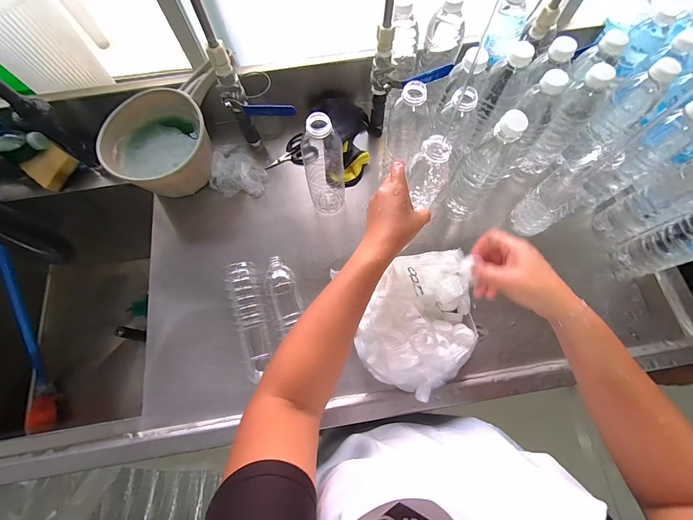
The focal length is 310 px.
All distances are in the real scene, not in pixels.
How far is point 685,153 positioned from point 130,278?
4.257 ft

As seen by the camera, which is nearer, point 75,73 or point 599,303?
point 599,303

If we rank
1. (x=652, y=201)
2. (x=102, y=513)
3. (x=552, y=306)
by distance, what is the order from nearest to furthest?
1. (x=552, y=306)
2. (x=652, y=201)
3. (x=102, y=513)

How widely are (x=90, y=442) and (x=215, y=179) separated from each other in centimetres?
47.5

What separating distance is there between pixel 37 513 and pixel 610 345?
1.06 m

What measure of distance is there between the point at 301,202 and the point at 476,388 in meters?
0.44

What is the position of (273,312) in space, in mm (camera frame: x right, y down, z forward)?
(-116, 83, 498)

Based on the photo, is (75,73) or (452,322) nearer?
(452,322)

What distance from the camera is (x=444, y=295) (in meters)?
0.48

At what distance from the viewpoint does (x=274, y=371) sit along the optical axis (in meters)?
0.32

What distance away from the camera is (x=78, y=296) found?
2.847 ft

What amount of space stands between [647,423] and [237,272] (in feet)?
1.76

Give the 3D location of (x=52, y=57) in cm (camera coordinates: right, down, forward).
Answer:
(-52.2, -35.9, 55.7)

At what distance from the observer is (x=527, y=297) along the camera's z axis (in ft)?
1.18

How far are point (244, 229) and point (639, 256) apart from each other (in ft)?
2.23

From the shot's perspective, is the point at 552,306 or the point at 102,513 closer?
the point at 552,306

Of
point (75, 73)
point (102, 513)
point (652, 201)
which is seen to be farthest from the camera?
point (102, 513)

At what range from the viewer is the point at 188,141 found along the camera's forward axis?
0.57 metres

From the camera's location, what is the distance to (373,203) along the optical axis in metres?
0.42

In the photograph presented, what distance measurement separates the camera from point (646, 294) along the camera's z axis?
52.7cm

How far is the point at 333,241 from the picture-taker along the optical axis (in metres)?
0.59

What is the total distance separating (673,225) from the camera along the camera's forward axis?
46.1 centimetres

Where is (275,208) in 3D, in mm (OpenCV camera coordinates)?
(-137, -99, 608)
